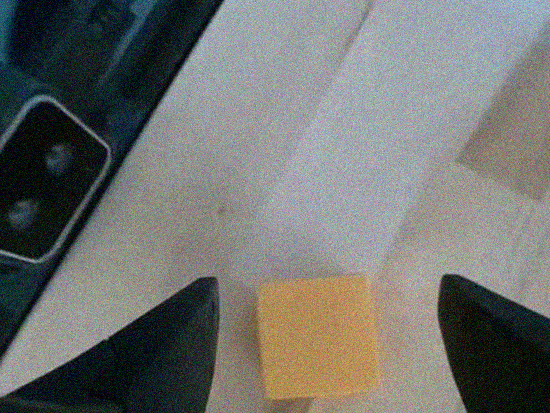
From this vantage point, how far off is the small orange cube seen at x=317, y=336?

about 127 mm

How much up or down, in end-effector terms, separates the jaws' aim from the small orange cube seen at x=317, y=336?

19 mm down

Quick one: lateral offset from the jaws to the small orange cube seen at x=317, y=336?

3 mm left

